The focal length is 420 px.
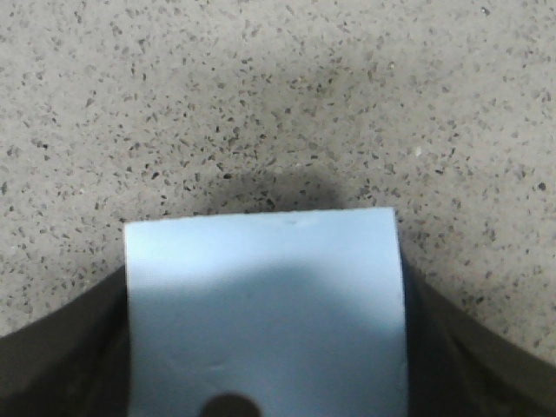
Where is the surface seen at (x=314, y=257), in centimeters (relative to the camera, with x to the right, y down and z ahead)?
(0.8, 1.5, 9.1)

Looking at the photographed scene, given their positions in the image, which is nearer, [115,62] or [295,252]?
[295,252]

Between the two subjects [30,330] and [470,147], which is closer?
[30,330]

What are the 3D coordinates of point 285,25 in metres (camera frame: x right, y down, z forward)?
(0.002, -0.060, 0.158)

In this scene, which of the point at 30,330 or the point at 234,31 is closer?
the point at 30,330

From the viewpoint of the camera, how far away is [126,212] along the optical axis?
149 millimetres

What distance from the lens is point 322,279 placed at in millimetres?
90

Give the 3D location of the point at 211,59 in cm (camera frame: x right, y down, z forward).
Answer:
(-2.4, -4.7, 15.6)

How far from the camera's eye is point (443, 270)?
0.490ft

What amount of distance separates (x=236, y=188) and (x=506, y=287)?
100 mm

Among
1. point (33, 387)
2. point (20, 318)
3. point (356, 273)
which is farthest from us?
point (20, 318)

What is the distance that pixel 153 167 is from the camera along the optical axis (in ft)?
0.496

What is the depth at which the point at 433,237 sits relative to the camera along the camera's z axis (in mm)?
151

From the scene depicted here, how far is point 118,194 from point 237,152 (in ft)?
0.145

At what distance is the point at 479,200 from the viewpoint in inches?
6.00

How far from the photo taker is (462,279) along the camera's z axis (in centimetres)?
14.9

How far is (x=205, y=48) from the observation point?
0.513ft

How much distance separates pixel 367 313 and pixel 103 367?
0.175 ft

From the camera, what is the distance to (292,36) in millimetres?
157

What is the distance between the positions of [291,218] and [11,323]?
0.114m

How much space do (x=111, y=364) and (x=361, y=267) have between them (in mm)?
54

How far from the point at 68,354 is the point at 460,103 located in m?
0.144

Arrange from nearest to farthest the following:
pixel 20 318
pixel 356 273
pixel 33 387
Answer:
pixel 33 387 < pixel 356 273 < pixel 20 318
